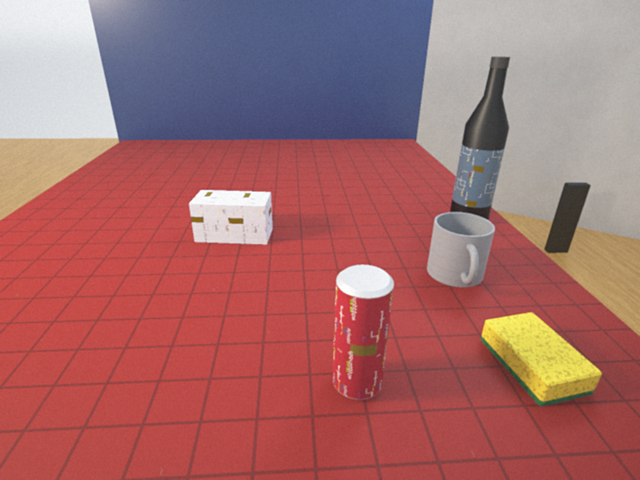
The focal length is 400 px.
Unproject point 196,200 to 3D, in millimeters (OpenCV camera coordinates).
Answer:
(-213, -68, 692)

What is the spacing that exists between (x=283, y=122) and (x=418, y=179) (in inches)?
22.09

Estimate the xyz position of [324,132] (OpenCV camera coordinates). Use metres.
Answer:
(0.015, -0.373, 1.393)

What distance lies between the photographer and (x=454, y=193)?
79.2 centimetres

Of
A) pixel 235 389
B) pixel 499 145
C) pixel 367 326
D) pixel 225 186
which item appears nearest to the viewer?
pixel 367 326

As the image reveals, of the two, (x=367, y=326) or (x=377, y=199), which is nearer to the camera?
(x=367, y=326)

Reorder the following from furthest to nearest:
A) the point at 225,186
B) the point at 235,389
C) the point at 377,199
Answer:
1. the point at 225,186
2. the point at 377,199
3. the point at 235,389

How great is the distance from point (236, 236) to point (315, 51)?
2.728ft

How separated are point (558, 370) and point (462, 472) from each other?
0.502ft

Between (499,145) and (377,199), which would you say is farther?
(377,199)

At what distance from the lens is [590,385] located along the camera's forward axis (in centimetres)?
41.2

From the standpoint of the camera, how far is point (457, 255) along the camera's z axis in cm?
57.7

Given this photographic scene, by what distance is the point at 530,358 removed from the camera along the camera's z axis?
425 millimetres

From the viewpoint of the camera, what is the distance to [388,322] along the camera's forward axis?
1.247 ft

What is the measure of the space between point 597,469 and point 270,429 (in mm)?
291

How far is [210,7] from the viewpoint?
3.934ft

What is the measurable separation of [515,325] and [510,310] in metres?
0.082

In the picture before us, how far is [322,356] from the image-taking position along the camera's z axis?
1.532ft

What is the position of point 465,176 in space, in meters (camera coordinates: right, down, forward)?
(0.273, -0.120, 0.756)

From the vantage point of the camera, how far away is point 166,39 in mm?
1230

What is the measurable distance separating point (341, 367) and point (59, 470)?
0.260 meters

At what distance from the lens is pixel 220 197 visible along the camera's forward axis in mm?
706

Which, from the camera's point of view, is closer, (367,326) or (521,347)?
(367,326)
